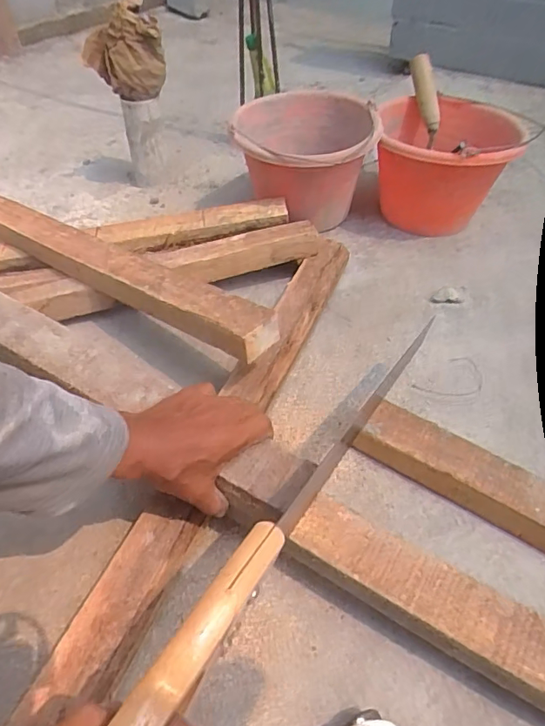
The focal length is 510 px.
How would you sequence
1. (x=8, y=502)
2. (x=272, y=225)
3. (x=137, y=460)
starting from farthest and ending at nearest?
(x=272, y=225)
(x=137, y=460)
(x=8, y=502)

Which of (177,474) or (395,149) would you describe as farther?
(395,149)

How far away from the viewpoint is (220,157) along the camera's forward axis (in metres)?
1.271

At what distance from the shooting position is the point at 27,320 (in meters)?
0.565

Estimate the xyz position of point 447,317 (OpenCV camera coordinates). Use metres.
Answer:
(0.262, -0.068, 0.768)

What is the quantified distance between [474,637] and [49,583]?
1.251 feet

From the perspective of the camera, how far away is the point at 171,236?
80.7 centimetres

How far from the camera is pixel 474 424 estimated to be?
633 millimetres

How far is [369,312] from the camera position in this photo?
77.2cm

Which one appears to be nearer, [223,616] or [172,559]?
[223,616]

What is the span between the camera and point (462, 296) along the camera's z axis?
79.5cm

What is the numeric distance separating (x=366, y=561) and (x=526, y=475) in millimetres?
215

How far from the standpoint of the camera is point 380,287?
81.1 cm

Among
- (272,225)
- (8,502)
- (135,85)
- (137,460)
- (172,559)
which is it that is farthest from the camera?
(135,85)

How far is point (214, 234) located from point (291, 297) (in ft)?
0.571

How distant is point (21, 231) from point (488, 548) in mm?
747

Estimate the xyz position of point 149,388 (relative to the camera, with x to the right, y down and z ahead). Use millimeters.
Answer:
(-121, 25, 506)

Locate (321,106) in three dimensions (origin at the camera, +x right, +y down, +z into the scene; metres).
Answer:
(0.090, -0.470, 0.943)

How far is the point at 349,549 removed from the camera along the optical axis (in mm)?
446

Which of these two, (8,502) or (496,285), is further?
(496,285)

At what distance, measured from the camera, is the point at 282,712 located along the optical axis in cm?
42.4

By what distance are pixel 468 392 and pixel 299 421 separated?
0.229 meters

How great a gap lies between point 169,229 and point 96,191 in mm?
395
